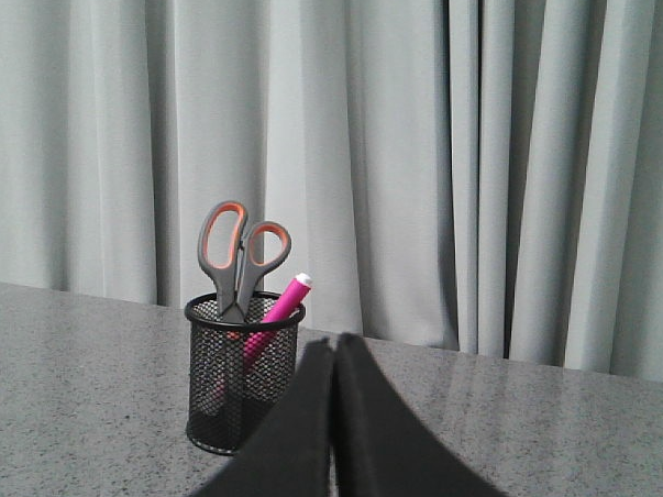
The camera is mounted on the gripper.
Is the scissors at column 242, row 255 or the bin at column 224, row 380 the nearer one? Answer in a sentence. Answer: Checking the scissors at column 242, row 255 against the bin at column 224, row 380, the one with less depth is the bin.
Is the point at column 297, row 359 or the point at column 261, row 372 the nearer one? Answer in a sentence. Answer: Checking the point at column 297, row 359 against the point at column 261, row 372, the one with less depth is the point at column 261, row 372.
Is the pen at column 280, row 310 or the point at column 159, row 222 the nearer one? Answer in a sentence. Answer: Checking the pen at column 280, row 310 against the point at column 159, row 222, the one with less depth is the pen at column 280, row 310.
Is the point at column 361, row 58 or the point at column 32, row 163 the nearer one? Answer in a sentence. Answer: Checking the point at column 361, row 58 against the point at column 32, row 163, the one with less depth is the point at column 361, row 58.
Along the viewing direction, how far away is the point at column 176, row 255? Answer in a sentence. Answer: The point at column 176, row 255 has a depth from the camera of 735 mm.
